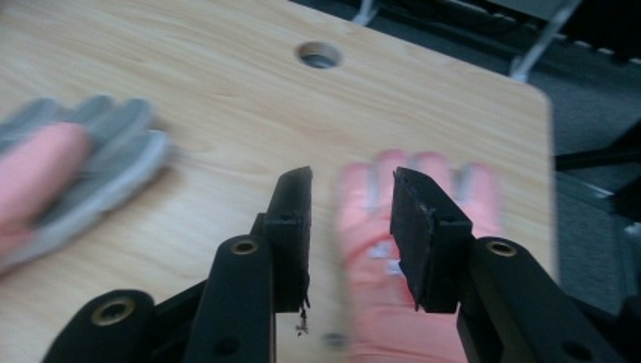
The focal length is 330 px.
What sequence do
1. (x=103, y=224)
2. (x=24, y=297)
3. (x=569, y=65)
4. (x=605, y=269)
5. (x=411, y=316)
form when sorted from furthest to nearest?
(x=569, y=65) > (x=605, y=269) > (x=103, y=224) > (x=24, y=297) > (x=411, y=316)

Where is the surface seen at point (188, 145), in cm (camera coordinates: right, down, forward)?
(-10.5, -2.8, 26.2)

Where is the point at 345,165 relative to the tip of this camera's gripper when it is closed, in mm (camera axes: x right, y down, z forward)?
(12, -19, 159)

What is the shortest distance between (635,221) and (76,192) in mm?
1439

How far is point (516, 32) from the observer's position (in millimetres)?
1670

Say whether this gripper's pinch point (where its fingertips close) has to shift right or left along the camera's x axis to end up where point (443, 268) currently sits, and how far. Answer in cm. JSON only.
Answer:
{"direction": "right", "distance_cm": 2.0}

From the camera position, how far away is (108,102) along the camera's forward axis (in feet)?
0.861

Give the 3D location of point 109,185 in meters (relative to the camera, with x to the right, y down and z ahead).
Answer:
(-0.132, 0.003, 0.205)

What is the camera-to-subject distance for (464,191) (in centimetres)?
21.4

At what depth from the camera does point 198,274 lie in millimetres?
205

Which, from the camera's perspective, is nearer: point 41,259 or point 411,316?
point 411,316

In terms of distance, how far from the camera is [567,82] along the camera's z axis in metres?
1.475

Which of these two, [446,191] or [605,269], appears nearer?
[446,191]

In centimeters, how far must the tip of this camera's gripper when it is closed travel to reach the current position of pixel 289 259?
4.3

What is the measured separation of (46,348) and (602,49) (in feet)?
7.645

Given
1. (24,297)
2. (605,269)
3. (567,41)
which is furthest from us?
(567,41)

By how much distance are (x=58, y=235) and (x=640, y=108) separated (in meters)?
2.023

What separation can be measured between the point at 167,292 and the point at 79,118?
0.154m

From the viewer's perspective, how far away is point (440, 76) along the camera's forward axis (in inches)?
14.24

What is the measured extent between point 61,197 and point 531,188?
0.351 metres

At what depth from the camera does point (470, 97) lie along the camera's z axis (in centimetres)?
34.6

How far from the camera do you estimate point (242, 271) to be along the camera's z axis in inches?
2.41

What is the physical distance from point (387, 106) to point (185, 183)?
198mm

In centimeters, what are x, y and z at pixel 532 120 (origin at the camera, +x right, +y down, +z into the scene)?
(22.1, -6.3, 33.9)

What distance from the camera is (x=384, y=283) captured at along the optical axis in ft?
0.592

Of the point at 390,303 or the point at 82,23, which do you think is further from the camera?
the point at 82,23

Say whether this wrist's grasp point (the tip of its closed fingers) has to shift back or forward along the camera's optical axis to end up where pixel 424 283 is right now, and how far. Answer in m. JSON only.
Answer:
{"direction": "back", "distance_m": 0.033}
